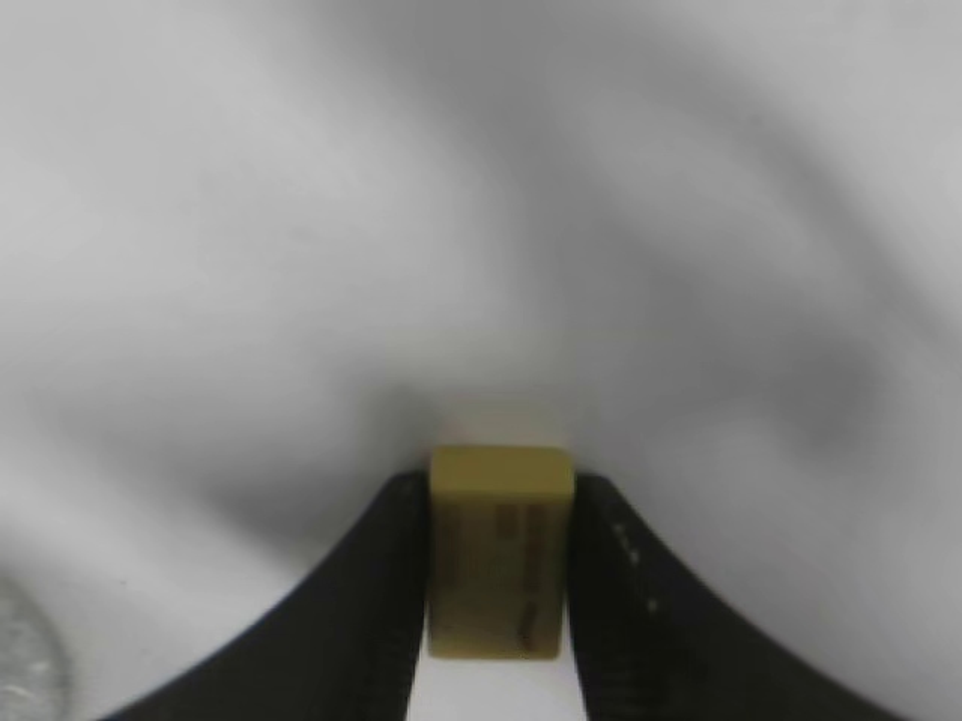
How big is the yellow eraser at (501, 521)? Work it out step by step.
True size ≈ 3.3 cm
Edges: (500, 658), (502, 448)
Size in the image = √((502 − 500)² + (658 − 448)²) = 210 px
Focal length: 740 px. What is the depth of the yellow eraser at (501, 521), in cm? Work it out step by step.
Depth = focal length × true size / size in the image = 740 × 3.3 / 210 = 11.6 cm
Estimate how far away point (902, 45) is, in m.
0.097
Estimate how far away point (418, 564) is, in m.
0.106
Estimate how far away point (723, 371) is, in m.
0.114
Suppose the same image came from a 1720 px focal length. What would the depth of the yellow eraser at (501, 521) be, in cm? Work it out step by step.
Depth = focal length × true size / size in the image = 1720 × 3.3 / 210 = 27.0 cm
